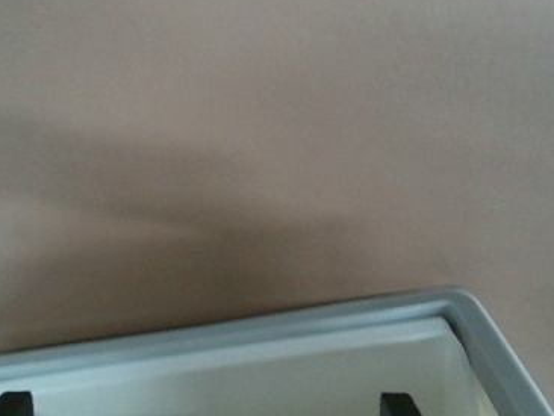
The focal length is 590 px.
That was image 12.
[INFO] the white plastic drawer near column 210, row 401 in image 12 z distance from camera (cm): 31.0
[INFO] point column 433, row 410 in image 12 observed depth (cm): 31.8
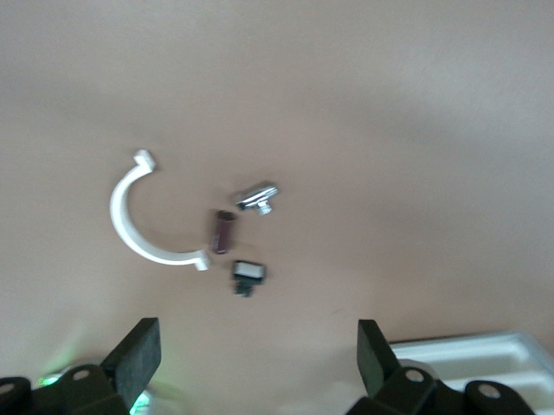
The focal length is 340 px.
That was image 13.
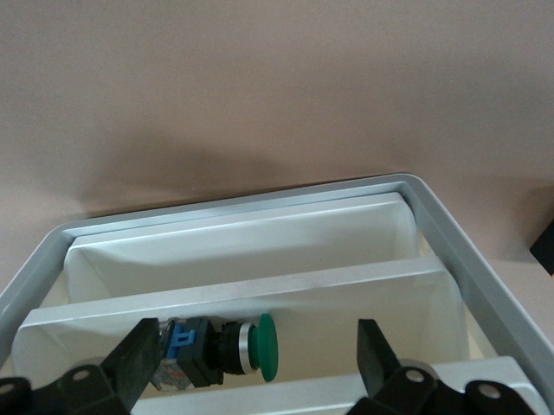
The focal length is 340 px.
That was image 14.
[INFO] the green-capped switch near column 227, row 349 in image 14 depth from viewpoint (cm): 19.2
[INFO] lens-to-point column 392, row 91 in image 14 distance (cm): 21.6
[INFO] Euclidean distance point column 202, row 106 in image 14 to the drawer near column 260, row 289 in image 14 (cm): 12.4
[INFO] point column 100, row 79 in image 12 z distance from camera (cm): 24.5
